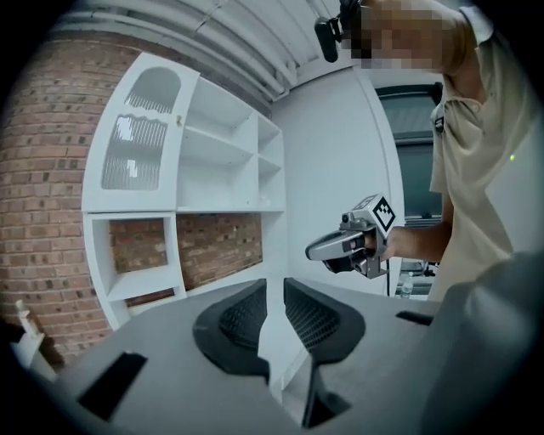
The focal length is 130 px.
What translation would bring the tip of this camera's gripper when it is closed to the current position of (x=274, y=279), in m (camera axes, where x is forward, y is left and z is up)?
(0.796, -0.009, -0.421)

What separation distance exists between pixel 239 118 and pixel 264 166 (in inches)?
14.95

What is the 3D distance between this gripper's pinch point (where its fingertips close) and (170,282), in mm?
480

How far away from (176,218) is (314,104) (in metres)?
1.57

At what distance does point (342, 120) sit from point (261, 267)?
1.48m

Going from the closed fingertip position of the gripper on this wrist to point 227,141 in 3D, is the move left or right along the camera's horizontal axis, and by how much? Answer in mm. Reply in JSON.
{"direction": "left", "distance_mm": 226}

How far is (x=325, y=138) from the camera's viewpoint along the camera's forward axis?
100.9cm

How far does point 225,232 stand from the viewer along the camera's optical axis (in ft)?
2.94

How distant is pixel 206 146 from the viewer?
54.4 centimetres

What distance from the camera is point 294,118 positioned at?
1.18 m

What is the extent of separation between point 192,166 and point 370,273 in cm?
86.7

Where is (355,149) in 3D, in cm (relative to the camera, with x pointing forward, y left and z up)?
(87.2, -67.6, 54.6)

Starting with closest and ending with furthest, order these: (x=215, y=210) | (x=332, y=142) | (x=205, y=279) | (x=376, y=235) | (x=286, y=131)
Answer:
(x=376, y=235) < (x=215, y=210) < (x=205, y=279) < (x=332, y=142) < (x=286, y=131)

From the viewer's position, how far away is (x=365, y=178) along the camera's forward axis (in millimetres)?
850

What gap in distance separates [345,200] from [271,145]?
74.5cm

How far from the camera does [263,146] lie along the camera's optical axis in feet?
3.35

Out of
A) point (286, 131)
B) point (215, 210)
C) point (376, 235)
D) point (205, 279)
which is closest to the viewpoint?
point (376, 235)

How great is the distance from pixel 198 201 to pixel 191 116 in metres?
0.53

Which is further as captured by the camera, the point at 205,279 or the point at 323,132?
the point at 323,132

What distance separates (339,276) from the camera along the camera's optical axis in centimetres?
97.9

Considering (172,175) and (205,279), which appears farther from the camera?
(205,279)

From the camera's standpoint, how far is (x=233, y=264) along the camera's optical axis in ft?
3.07

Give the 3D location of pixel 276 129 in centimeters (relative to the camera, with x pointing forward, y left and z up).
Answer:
(88.0, -3.0, 67.5)

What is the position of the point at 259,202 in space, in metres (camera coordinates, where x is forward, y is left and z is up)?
(0.744, 0.076, 0.083)

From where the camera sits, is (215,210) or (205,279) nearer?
(215,210)

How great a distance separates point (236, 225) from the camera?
98.0cm

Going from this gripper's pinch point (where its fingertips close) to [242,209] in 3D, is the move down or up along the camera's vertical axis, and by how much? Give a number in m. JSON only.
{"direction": "up", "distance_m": 0.090}
